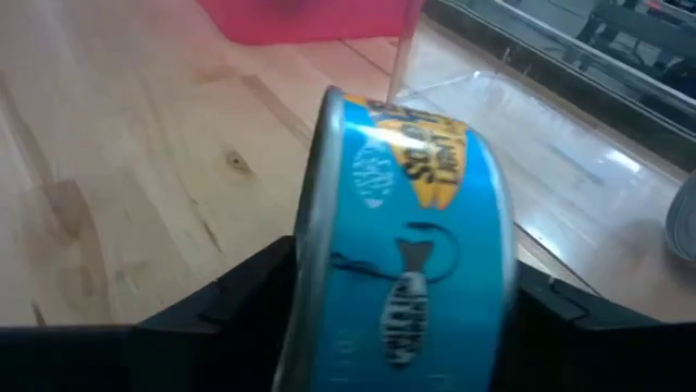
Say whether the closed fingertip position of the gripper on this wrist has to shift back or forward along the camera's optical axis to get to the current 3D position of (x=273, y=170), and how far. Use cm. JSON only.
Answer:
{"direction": "forward", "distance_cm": 6.0}

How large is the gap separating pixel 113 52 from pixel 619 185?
0.322 metres

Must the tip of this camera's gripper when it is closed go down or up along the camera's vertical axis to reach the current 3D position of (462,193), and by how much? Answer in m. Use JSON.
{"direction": "up", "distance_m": 0.018}

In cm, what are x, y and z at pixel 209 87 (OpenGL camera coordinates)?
(-7.9, 6.1, -20.4)

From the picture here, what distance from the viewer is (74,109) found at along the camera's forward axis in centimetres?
16.9

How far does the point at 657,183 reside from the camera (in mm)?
234

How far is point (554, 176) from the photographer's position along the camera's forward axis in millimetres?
214

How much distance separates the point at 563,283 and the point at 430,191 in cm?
3.4

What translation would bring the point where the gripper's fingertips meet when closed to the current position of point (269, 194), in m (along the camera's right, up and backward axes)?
(-0.045, 0.018, -0.049)

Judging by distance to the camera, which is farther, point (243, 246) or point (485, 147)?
point (243, 246)

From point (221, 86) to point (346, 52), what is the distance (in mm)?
107

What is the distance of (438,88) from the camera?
26.3 centimetres

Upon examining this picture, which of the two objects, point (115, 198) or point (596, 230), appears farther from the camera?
point (596, 230)

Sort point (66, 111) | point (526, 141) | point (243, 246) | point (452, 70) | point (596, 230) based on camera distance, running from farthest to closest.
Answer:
point (452, 70)
point (526, 141)
point (596, 230)
point (66, 111)
point (243, 246)

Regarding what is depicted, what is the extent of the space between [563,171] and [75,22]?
0.323 meters

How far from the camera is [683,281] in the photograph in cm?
17.4

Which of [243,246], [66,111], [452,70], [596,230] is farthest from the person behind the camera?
[452,70]

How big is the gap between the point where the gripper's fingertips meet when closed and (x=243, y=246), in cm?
5.8

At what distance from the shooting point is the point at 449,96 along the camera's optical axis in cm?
25.9

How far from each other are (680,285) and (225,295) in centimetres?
21.4

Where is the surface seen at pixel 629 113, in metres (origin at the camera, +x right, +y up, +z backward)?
(0.223, 0.062, -0.276)

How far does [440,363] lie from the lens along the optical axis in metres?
0.063

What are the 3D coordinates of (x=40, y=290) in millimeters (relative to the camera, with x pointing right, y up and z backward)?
(-96, -31, -111)

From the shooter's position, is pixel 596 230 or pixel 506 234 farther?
pixel 596 230

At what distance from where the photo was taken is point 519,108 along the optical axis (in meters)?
0.269

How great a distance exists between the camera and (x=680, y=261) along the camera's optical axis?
183 mm

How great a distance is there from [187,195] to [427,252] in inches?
4.61
